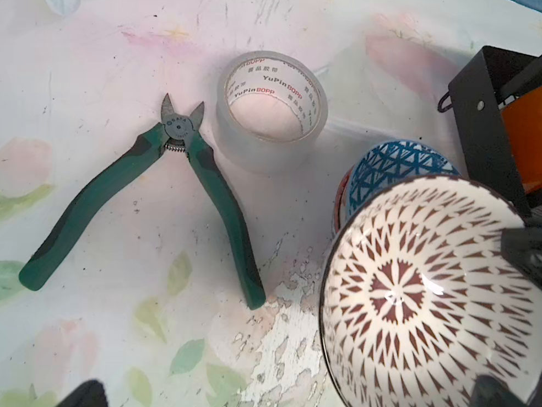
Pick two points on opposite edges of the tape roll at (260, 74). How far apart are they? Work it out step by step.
Actual span ≈ 10.0 cm
Opposite edges: (264, 173), (279, 53)
Span in pixels = √((279 − 264)² + (173 − 53)²) = 121 px
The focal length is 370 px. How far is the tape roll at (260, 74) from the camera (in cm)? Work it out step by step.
Depth = focal length × actual span / span in pixels = 370 × 10.0 / 121 = 30.6 cm
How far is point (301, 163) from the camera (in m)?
0.340
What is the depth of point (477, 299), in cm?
20.1
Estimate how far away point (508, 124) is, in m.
0.360
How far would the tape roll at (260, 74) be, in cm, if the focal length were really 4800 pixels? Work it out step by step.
Depth = focal length × actual span / span in pixels = 4800 × 10.0 / 121 = 396.7 cm
